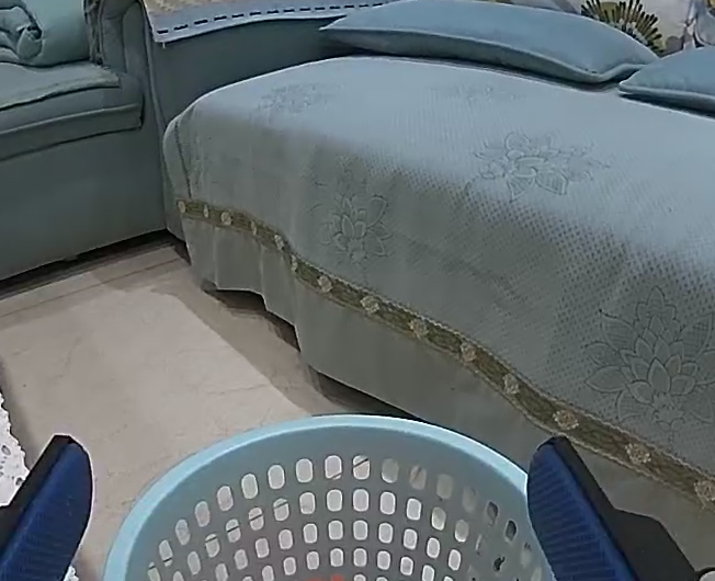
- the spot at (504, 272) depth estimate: 69.0 centimetres
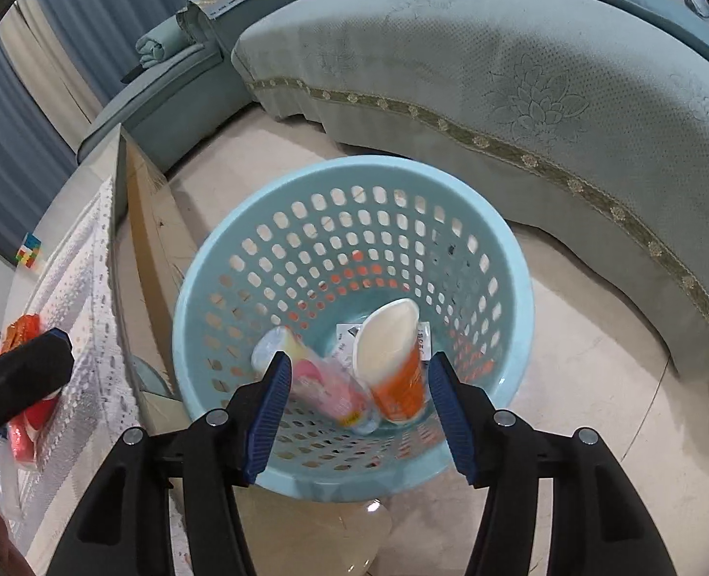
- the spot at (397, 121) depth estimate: 54.8 centimetres
